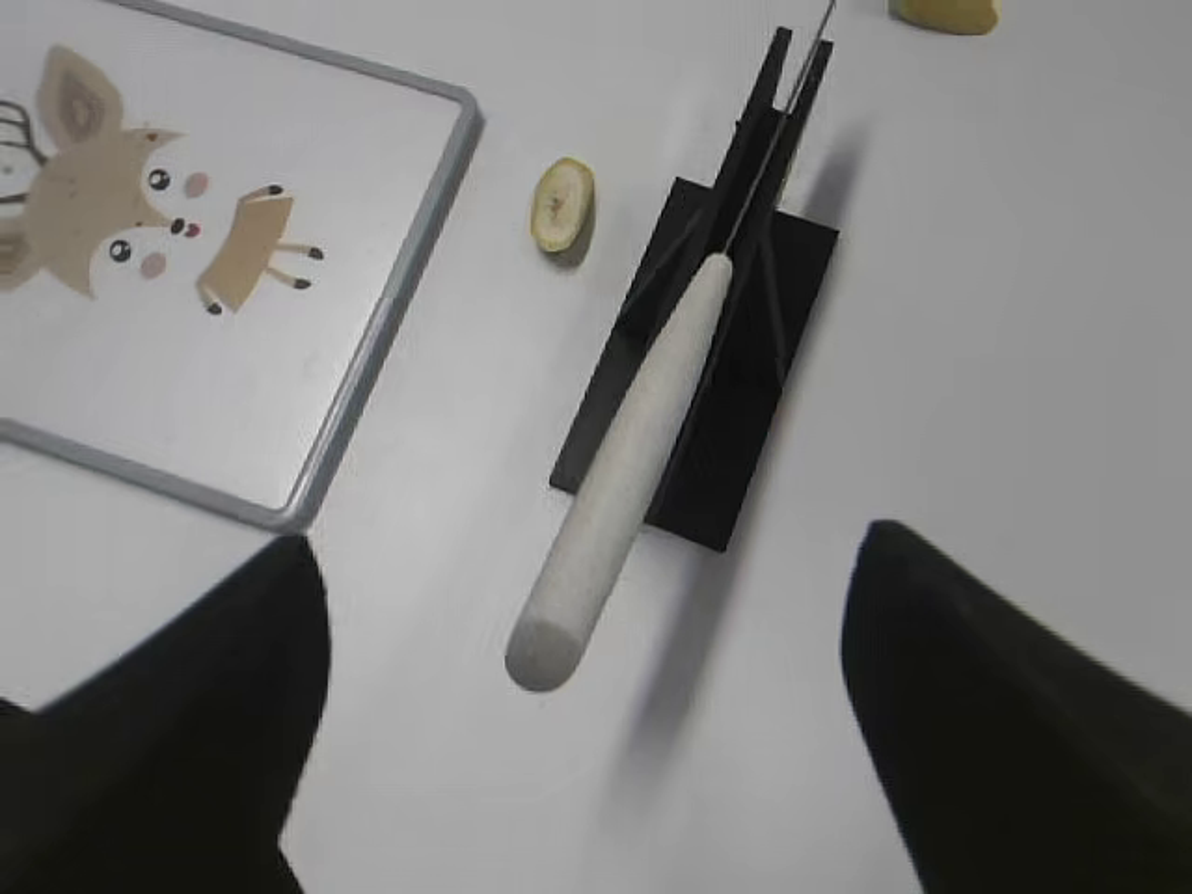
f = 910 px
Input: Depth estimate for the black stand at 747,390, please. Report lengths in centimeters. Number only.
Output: 39.6
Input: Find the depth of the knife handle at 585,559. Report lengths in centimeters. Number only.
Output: 22.9
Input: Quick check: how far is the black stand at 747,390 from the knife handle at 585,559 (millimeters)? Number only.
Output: 186
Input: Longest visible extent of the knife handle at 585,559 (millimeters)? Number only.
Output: 132
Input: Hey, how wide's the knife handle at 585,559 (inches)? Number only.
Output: 0.7
